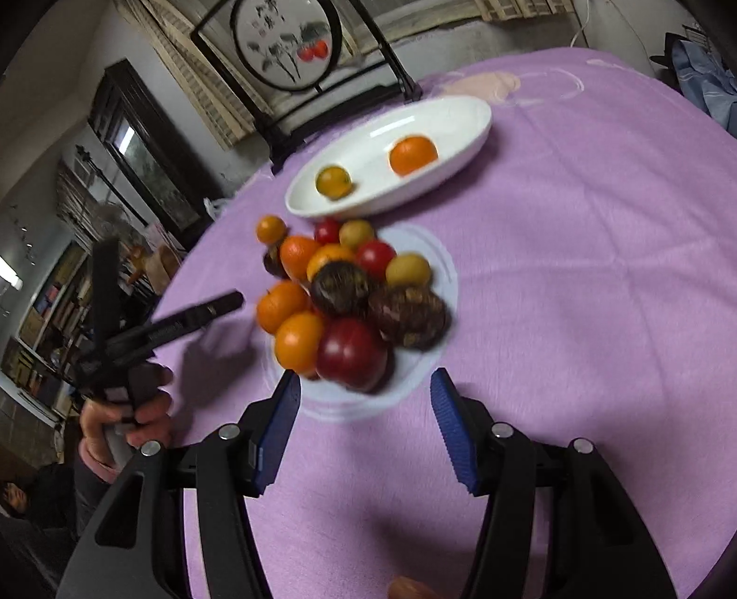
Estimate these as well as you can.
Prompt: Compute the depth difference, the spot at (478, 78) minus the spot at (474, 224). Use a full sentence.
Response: The depth of the spot at (478, 78) exceeds that of the spot at (474, 224) by 17.8 centimetres.

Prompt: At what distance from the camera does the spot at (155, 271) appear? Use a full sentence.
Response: Relative to the camera, the spot at (155, 271) sits at a depth of 165.5 centimetres.

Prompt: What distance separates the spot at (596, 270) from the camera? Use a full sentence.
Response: The camera sees the spot at (596, 270) at a depth of 12.0 centimetres.

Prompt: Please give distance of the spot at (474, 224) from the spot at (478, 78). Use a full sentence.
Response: The distance separating the spot at (474, 224) and the spot at (478, 78) is roughly 39.5 centimetres.

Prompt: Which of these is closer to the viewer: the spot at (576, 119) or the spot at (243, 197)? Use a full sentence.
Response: Looking at the spot at (576, 119) and the spot at (243, 197), what sits nearer the lens is the spot at (576, 119).

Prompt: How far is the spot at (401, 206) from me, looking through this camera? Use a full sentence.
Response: In camera coordinates, the spot at (401, 206) has a depth of 24.7 centimetres.

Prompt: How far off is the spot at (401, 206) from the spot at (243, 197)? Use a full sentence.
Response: The real-world distance between the spot at (243, 197) and the spot at (401, 206) is approximately 47.3 centimetres.

